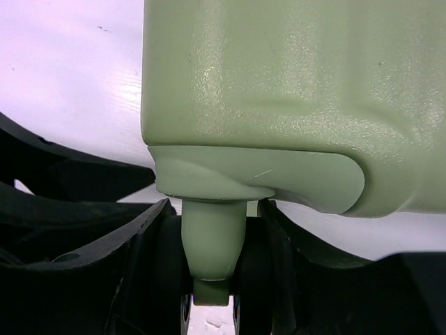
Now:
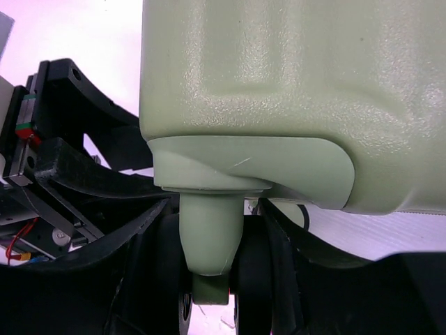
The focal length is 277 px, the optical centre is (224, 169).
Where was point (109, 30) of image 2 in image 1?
[57, 16]
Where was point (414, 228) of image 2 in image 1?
hidden
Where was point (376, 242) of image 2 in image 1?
[346, 227]
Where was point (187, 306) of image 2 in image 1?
on the gripper
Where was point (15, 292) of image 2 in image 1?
on the gripper
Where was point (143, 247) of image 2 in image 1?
on the gripper
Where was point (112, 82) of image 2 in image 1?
[67, 77]
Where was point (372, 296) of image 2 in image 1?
on the gripper
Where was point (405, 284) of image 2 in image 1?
on the gripper
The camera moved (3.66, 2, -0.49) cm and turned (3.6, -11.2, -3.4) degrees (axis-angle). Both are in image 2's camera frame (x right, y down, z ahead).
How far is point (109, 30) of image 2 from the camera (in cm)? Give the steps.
Same point in image 1: (57, 16)
Lens distortion: small
With the camera's turn undone = (57, 16) rotated by (-3.6, 11.2, 3.4) degrees = (135, 43)
Shift in x = 135 - 109 = 26 px
Pixels from centre = 135 - 224 = -89 px
Depth = (focal length * move right - pixels from centre * move ahead) / shift = (277 * 3.66 - (-89) * (-0.49)) / 26 = (1013.82 - 43.61) / 26 = 970.21 / 26 = 37.3 cm
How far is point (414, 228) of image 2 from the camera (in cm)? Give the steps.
Same point in image 1: hidden, so can't triangulate
Estimated depth: about 28.1 cm
